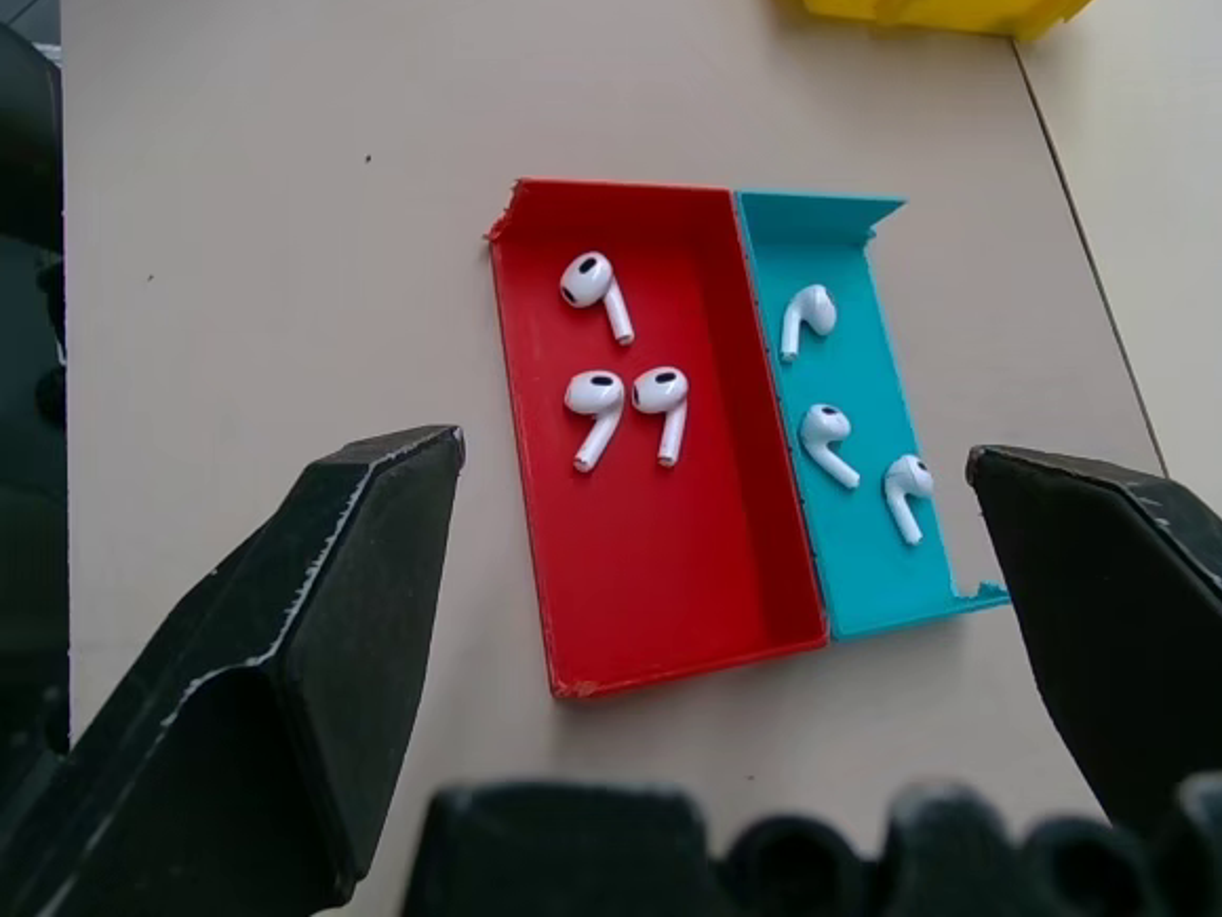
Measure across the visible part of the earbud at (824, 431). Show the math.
Real size ≈ 2.5 cm
Edge pixels: (820, 404), (832, 477)
Size in pixels = sqrt((832 - 820)^2 + (477 - 404)^2) = 74 px
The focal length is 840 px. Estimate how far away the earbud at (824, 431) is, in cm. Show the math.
Depth = focal length * real size / size in pixels = 840 * 2.5 / 74 = 28.4 cm
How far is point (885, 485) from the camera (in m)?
0.291
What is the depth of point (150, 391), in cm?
21.8
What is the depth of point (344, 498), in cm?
7.1
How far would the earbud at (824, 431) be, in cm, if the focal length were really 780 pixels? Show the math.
Depth = focal length * real size / size in pixels = 780 * 2.5 / 74 = 26.4 cm
